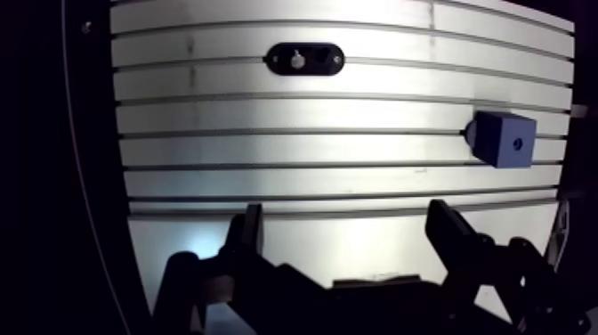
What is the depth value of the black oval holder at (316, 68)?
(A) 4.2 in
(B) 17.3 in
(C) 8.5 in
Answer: B
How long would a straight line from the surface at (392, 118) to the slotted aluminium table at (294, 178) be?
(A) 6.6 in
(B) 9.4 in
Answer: A
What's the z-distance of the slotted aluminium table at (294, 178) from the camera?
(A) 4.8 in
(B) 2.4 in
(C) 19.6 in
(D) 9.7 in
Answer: C
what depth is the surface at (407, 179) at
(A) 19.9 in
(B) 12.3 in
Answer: A
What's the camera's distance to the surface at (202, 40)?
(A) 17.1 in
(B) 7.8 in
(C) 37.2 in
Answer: A
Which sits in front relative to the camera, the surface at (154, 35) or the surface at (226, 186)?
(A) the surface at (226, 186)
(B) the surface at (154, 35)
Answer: B
